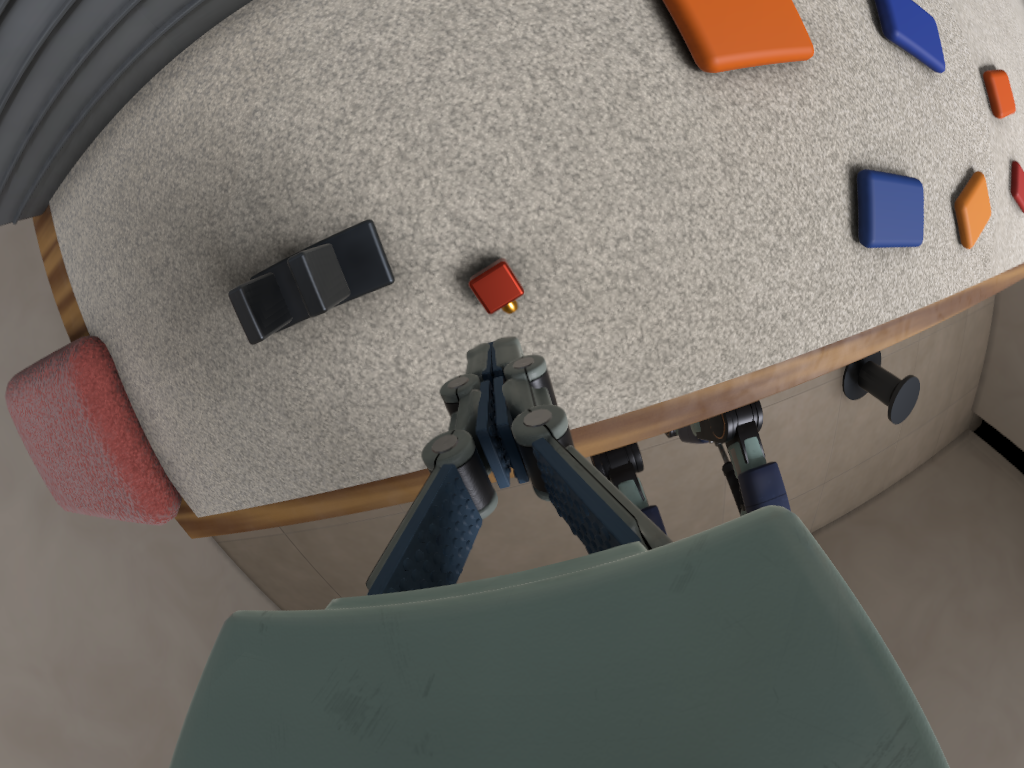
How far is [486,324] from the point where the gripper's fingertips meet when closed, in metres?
0.132

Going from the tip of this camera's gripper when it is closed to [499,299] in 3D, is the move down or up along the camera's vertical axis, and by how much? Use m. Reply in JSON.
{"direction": "up", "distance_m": 0.056}

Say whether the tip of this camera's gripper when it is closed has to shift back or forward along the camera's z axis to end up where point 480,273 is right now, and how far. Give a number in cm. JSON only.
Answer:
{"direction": "forward", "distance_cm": 9.1}

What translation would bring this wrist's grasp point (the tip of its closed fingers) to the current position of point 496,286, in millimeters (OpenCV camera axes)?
(-5, -64, 90)

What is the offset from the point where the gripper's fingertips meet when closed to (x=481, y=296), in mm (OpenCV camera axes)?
(-15, -58, 92)

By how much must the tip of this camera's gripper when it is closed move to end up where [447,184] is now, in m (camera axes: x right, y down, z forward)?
(-0.039, -0.137, 0.077)

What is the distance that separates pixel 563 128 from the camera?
23.3cm

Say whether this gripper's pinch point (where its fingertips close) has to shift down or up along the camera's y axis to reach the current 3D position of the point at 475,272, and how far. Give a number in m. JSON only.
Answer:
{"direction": "up", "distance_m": 0.079}

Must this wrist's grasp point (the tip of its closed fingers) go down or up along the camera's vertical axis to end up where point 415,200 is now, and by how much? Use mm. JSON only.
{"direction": "up", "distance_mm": 127}

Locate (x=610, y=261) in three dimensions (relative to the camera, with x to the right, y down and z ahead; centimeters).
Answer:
(7.3, -9.0, 27.6)

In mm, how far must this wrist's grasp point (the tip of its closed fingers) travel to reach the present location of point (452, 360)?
142

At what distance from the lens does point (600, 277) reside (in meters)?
0.282

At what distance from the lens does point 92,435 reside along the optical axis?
0.263 m

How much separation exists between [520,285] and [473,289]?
0.032m

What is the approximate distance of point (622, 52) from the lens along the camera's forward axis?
206 millimetres

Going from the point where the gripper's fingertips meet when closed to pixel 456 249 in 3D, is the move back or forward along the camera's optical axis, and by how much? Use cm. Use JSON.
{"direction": "forward", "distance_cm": 9.8}

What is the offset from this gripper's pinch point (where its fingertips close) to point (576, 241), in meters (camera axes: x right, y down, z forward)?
(0.051, -0.101, 0.099)

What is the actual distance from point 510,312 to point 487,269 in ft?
0.115

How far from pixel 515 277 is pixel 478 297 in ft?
0.093

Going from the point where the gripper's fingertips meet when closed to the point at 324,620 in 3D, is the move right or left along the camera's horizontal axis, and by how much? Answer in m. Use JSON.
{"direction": "left", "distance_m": 0.022}
